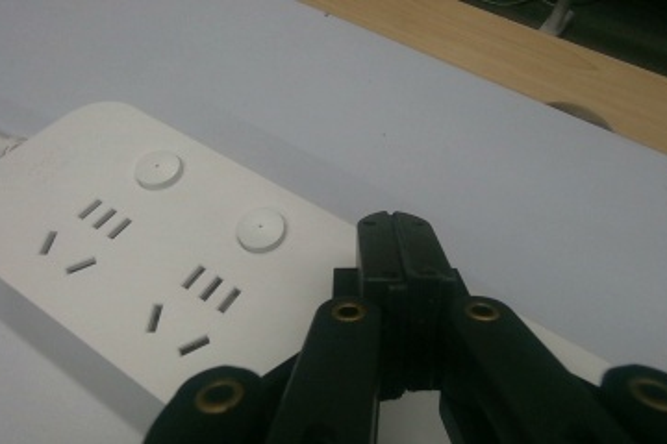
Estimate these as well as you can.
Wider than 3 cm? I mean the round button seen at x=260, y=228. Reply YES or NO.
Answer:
NO
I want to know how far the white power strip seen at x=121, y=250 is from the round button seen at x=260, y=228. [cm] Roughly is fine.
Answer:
4 cm
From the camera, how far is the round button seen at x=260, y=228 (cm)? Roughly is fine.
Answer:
12 cm
